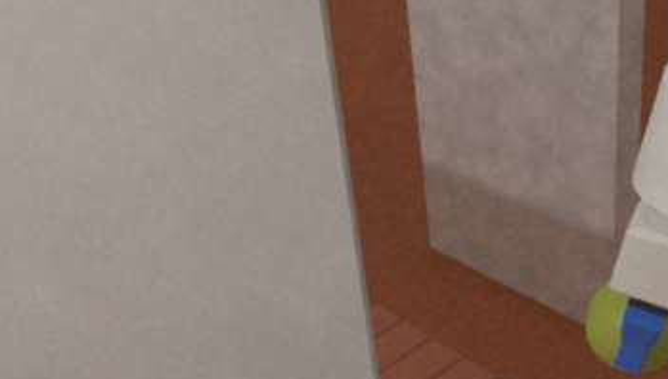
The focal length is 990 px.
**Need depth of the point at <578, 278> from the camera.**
Depth: 202.3 cm.

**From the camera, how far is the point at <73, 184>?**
Roughly 45.8 cm from the viewpoint.

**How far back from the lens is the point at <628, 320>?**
It's roughly 54.7 cm from the lens.

